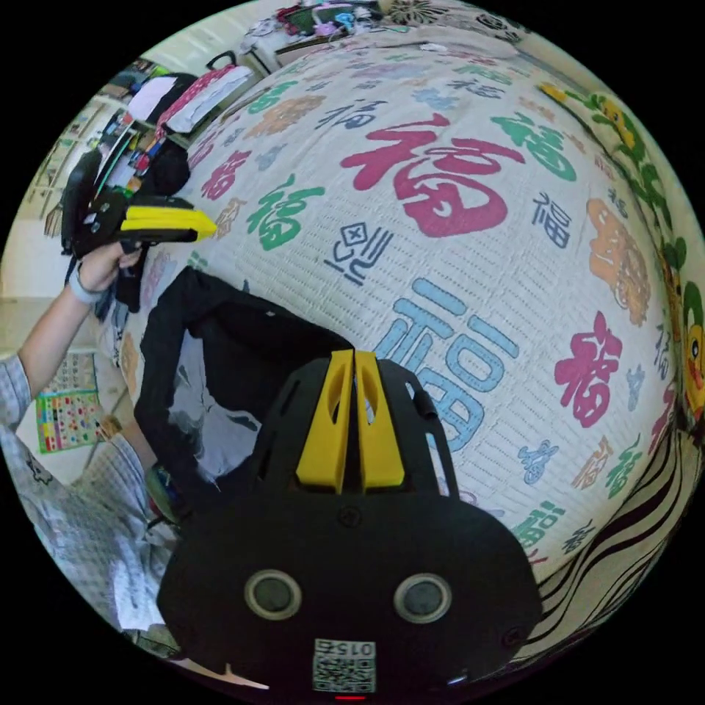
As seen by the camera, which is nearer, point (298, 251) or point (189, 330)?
point (298, 251)

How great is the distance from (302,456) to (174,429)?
44.7cm

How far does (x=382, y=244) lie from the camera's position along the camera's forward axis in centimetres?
18.9

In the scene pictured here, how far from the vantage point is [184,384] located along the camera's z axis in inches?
11.31

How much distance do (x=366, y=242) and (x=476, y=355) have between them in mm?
156

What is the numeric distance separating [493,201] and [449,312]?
14.4cm

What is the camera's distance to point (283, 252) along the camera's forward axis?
21.9 cm

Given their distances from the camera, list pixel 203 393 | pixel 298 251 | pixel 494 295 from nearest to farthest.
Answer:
pixel 494 295 < pixel 298 251 < pixel 203 393

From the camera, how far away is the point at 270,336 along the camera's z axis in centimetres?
22.5

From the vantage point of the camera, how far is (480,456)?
0.175m

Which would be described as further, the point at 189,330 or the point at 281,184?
the point at 189,330

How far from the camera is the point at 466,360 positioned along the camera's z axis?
0.578 feet

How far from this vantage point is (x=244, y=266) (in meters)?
0.236

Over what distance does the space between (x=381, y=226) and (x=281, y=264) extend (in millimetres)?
121

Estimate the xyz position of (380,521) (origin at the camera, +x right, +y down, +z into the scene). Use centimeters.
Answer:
(0.7, 4.2, 4.3)

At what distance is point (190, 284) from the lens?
0.819ft

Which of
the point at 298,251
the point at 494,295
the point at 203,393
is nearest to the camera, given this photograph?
the point at 494,295

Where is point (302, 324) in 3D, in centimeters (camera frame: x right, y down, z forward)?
(-5.4, -3.6, 21.2)

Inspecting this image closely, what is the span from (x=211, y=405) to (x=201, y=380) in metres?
0.043

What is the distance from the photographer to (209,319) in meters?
0.254

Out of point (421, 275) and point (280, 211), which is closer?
point (421, 275)

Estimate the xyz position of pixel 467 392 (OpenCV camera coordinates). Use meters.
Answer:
(0.108, 0.032, 0.177)

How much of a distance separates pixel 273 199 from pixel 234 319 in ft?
0.571
